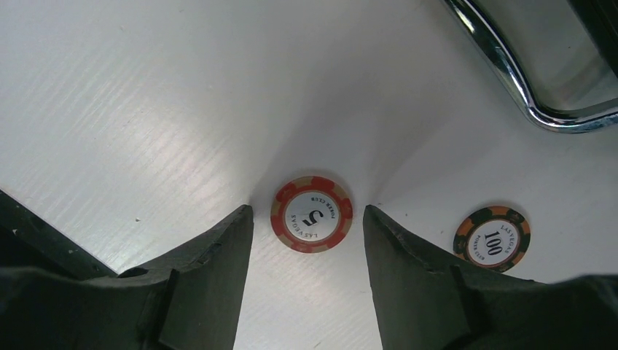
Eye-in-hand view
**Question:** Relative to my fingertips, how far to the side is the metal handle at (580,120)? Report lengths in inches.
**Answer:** 4.5 in right or so.

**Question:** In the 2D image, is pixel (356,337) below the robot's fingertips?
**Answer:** Yes.

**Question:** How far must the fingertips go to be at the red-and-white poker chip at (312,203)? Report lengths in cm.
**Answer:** My estimate: 0.5 cm.

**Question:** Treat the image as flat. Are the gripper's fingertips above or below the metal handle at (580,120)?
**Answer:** The gripper's fingertips appear below the metal handle at (580,120) in the image.

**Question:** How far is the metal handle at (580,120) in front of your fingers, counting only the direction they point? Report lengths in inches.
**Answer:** About 0.7 in along the axis.

